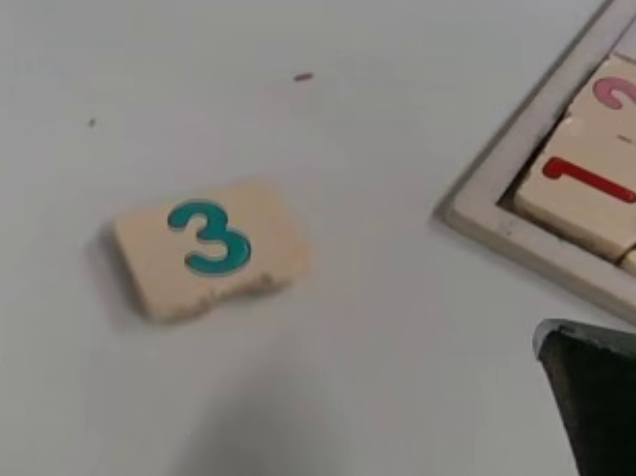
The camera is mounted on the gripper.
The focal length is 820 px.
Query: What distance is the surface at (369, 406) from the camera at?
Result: 6 inches
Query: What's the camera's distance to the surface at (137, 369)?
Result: 6 inches
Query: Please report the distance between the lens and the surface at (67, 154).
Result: 7 inches
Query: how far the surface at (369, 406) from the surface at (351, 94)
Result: 4 inches
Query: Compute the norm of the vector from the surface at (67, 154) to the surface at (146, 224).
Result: 1 inch
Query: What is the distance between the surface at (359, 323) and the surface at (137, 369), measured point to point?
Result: 2 inches
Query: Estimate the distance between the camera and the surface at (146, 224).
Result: 7 inches
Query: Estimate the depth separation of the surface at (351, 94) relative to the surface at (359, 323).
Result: 2 inches
